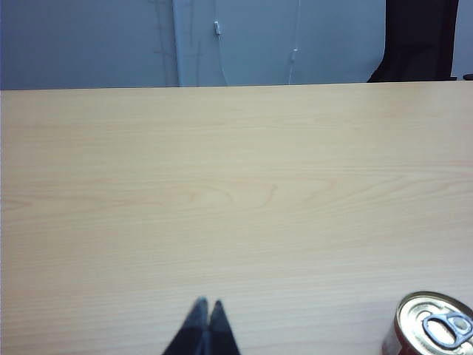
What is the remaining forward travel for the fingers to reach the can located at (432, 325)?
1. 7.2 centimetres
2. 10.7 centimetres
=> 1
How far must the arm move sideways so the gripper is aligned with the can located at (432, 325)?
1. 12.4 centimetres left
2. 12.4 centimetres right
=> 2
